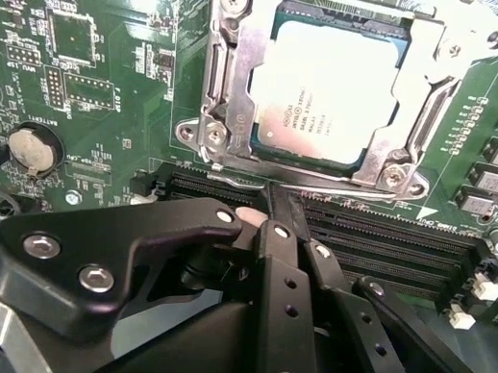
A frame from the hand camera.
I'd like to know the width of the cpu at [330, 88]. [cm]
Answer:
~4.9cm
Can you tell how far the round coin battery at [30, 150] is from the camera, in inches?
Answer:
~6.4in
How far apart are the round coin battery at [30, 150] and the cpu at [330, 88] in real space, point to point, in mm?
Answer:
~128mm
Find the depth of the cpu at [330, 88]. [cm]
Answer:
~12.8cm
